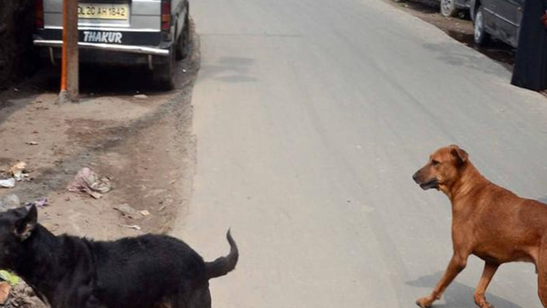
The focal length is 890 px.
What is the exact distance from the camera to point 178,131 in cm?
960

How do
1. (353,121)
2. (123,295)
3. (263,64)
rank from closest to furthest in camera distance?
(123,295)
(353,121)
(263,64)

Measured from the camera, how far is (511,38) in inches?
573

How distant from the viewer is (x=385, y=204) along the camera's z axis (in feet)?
24.7

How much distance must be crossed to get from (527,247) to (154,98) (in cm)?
676

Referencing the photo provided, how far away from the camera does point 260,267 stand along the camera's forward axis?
6164 mm

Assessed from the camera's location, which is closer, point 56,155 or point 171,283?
point 171,283

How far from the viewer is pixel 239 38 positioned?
15160 mm

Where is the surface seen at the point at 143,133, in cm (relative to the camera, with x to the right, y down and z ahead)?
(-136, -21, 948)

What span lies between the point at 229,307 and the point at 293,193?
90.0 inches

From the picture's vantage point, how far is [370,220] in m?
7.14

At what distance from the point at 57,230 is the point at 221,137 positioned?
119 inches

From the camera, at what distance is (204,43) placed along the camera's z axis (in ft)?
48.4

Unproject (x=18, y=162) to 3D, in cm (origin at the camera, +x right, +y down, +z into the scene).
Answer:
(-224, 8, 806)

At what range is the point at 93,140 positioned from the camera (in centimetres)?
903

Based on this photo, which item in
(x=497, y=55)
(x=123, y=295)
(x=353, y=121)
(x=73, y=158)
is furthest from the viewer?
(x=497, y=55)

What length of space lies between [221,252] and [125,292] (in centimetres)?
216

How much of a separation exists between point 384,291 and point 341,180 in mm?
2315

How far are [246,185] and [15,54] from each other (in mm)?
4417

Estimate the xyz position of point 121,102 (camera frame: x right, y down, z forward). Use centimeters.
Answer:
(-180, -61, 1079)

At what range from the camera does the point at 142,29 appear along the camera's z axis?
10.5 m

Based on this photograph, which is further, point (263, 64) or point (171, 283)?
point (263, 64)

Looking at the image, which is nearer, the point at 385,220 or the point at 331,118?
the point at 385,220
